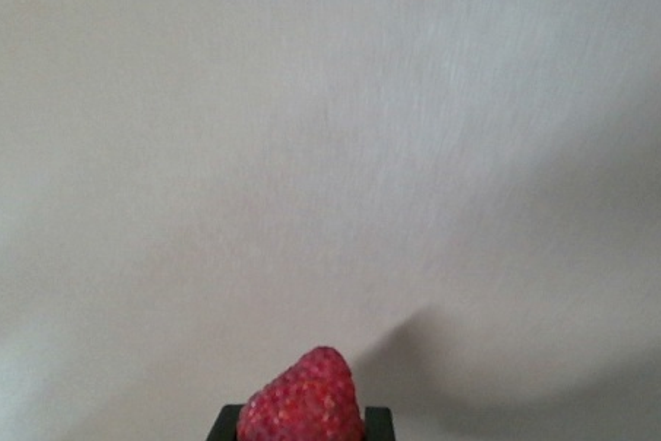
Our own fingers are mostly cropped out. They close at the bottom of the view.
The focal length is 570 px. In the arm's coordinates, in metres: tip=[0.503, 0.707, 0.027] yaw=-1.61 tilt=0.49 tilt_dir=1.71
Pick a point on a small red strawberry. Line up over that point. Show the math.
Small red strawberry: at (301, 425)
Where the gripper would land: (307, 440)
Error right in the picture ≈ 0.012 m
Error up in the picture ≈ 0.019 m
Picture right, in the arm's axes = (cos(yaw), sin(yaw)) = (cos(-1.61), sin(-1.61)) = (-0.039, -0.999)
Picture up, in the arm's axes = (-sin(yaw), cos(yaw)) = (0.999, -0.039)
Move = error right × picture right + error up × picture up = 0.012 × (-0.039, -0.999) + 0.019 × (0.999, -0.039) = (0.019, -0.013) m
New position = tip + move = (0.503, 0.707) + (0.019, -0.013) = (0.522, 0.694) m
Length of the move = √(0.019² + (-0.013)²) = 0.023 m
Lined up before moving (within 0.02 m)? 0.023 ≥ 0.02, so no
